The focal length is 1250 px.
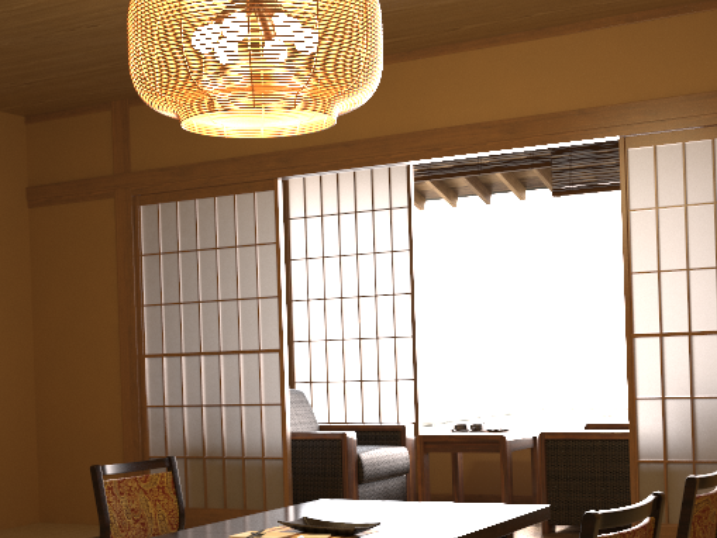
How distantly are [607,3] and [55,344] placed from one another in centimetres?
383

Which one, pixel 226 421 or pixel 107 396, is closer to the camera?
pixel 107 396

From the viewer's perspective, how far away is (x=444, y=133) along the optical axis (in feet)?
20.9

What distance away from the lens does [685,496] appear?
146 inches

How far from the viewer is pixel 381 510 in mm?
4669

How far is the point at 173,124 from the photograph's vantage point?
7.20 metres

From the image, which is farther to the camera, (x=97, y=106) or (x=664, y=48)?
(x=97, y=106)

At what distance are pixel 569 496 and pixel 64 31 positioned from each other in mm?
3360

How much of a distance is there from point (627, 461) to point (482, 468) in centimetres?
190

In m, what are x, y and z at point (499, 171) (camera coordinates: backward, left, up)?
(-8.11, -0.90, 0.62)

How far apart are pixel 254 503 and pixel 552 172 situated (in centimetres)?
365

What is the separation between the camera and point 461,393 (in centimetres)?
1470

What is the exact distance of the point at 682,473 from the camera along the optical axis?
321 inches

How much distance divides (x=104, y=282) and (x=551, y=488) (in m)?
2.89

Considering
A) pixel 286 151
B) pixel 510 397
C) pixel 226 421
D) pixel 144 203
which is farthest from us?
pixel 510 397

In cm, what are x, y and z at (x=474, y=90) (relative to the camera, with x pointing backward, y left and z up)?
(-632, -57, 88)

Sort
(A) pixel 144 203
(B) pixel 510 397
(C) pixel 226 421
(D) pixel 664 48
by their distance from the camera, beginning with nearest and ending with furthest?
1. (D) pixel 664 48
2. (A) pixel 144 203
3. (C) pixel 226 421
4. (B) pixel 510 397

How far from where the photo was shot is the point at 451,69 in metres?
6.38

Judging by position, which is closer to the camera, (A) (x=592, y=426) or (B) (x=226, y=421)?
(A) (x=592, y=426)

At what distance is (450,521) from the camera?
4279 mm

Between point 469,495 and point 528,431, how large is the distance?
1.13 m

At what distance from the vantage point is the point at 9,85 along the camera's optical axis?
6893 millimetres

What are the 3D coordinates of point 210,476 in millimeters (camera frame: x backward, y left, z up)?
(-10061, 1206, -1692)
